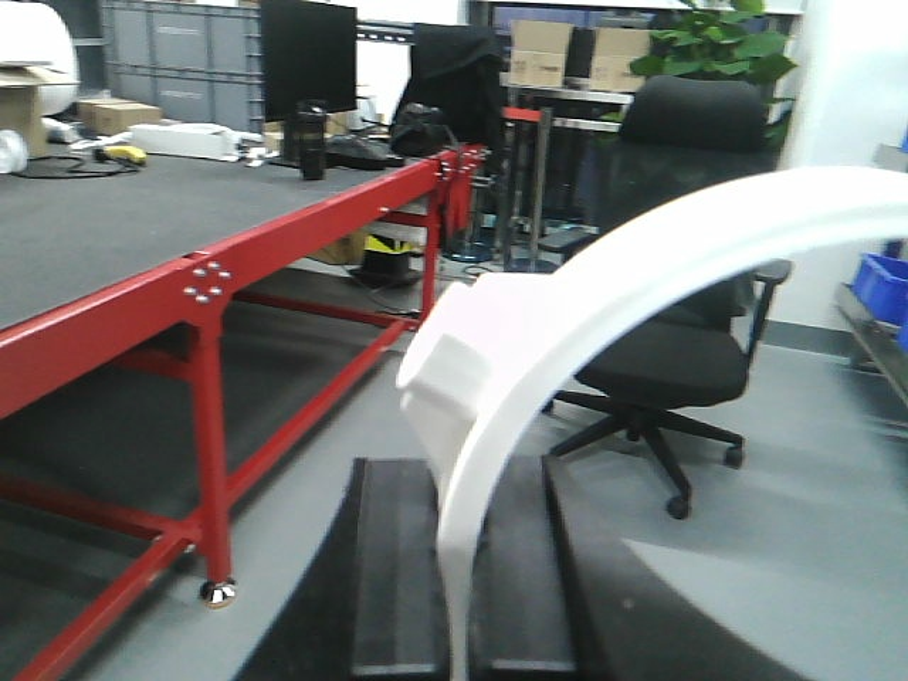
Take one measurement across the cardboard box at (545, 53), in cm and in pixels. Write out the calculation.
Physical size ≈ 27.5 cm
Edges: (510, 51), (566, 55)
Apparent size = √((566 - 510)² + (55 - 51)²) = 56 px
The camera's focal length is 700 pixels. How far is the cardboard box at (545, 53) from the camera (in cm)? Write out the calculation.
Distance from the camera = focal length × physical size / apparent size = 700 × 27.5 / 56 = 343.8 cm
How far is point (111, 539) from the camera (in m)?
1.696
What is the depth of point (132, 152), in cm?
197.7
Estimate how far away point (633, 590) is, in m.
0.076
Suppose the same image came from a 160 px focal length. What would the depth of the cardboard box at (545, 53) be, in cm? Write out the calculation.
Distance from the camera = focal length × physical size / apparent size = 160 × 27.5 / 56 = 78.6 cm
